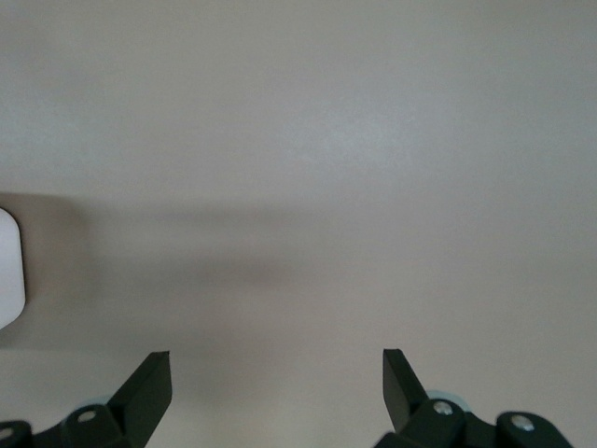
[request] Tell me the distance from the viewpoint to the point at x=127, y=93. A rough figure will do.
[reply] 21 inches.
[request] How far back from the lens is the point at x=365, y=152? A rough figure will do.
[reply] 22 inches.
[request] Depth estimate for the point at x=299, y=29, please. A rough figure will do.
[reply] 21 inches.
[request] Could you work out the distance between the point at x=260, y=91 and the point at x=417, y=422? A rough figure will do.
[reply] 20 inches.
